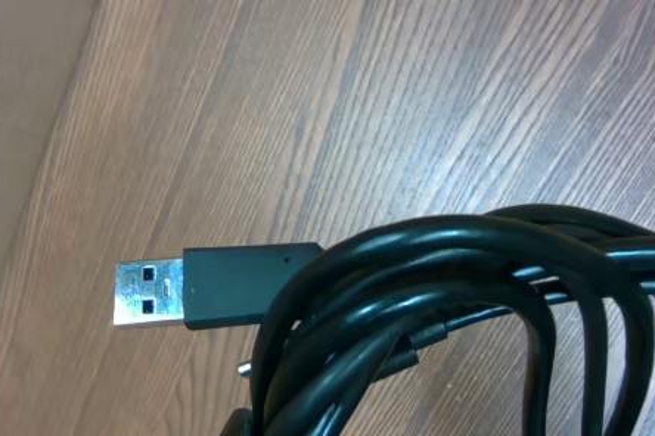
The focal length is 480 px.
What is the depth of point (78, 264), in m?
0.490
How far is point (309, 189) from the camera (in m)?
0.399
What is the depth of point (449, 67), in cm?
35.7
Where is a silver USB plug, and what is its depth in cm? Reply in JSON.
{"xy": [148, 280], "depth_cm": 8.3}
